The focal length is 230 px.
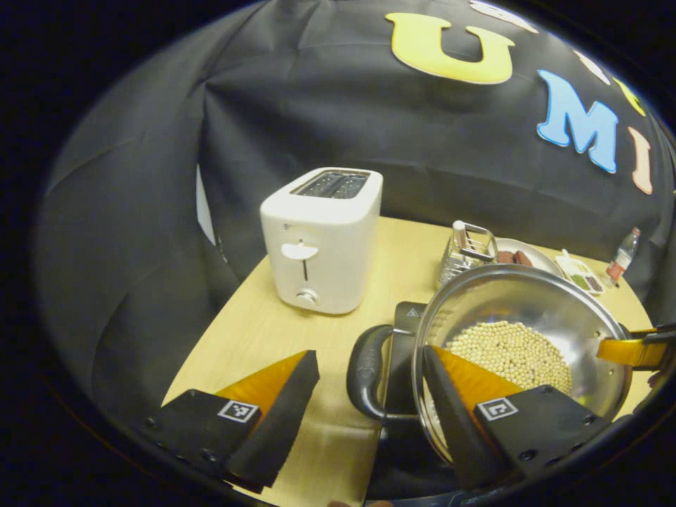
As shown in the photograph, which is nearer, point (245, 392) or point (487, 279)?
point (245, 392)

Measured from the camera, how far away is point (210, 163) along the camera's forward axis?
52.2 cm

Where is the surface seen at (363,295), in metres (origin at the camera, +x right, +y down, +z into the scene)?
(0.039, 0.073, 0.338)

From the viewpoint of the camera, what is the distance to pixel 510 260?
16.23 inches

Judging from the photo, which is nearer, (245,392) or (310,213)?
(245,392)

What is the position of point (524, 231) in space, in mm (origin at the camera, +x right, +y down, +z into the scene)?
(556, -81, 507)

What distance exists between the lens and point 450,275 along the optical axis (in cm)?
34.0

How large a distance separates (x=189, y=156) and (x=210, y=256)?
1.094ft

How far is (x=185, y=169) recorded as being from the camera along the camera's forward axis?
1.423 feet

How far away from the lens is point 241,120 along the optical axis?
1.490 ft

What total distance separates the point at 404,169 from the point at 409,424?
1.821ft

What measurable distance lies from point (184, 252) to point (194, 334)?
25.6 cm

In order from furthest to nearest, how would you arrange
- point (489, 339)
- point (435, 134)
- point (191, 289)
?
point (191, 289) > point (435, 134) > point (489, 339)

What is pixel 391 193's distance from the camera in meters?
0.55

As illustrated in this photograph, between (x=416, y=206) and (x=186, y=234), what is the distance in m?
0.62

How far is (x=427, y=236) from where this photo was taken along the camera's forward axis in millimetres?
525

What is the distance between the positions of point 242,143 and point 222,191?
0.17 meters

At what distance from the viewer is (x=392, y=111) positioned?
40.9 centimetres

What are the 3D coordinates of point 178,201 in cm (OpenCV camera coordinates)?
(-40.4, -14.7, 44.6)

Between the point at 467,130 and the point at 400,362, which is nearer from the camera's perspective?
the point at 400,362

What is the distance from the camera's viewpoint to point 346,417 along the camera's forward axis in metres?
0.19

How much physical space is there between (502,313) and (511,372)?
8.8 centimetres

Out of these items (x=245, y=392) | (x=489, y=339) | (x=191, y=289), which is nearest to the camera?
(x=245, y=392)
